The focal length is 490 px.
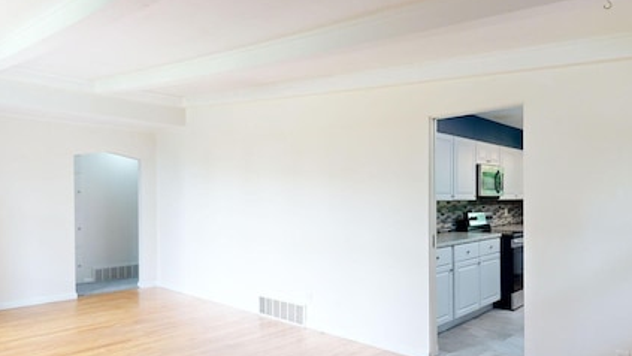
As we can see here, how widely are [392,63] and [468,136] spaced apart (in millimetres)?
2221

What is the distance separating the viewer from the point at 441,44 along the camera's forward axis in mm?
3614

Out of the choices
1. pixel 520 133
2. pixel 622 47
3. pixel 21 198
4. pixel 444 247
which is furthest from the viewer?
pixel 520 133

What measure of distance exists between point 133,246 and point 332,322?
4.97m

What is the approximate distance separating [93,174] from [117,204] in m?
0.63

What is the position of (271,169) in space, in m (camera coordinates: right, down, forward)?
(-0.51, -0.09, 5.59)

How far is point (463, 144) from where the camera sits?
5850 mm

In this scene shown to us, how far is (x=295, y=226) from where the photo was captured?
17.4ft

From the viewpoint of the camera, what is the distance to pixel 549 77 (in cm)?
356

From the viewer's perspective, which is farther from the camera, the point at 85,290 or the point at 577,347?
the point at 85,290

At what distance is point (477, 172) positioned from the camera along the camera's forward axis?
6.06 meters

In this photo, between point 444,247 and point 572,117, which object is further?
point 444,247

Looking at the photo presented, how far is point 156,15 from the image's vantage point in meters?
3.25

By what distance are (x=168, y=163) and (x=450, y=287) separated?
4388 millimetres

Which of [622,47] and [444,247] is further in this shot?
[444,247]

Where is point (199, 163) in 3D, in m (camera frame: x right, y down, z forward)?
(-1.56, -0.18, 6.61)

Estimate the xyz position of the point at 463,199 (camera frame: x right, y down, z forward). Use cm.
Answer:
(186, 28, 605)

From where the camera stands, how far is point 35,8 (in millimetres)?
3201

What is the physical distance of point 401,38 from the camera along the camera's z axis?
3.10 m

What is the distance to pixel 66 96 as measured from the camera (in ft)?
18.1

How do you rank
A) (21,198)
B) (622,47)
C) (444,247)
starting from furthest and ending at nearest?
(21,198) → (444,247) → (622,47)

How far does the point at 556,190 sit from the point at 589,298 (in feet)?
2.57

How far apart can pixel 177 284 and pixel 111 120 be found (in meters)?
2.46
